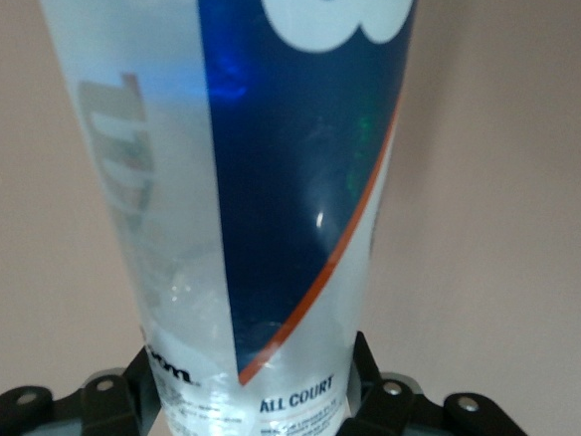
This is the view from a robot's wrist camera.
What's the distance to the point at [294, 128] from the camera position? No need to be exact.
Roughly 6 cm.

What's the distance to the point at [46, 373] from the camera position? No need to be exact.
Roughly 23 cm.

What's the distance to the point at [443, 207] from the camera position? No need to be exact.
Roughly 18 cm.

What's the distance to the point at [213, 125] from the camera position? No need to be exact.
Roughly 6 cm.

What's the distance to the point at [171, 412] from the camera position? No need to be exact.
Roughly 12 cm.

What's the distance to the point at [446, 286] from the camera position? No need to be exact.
Roughly 20 cm.

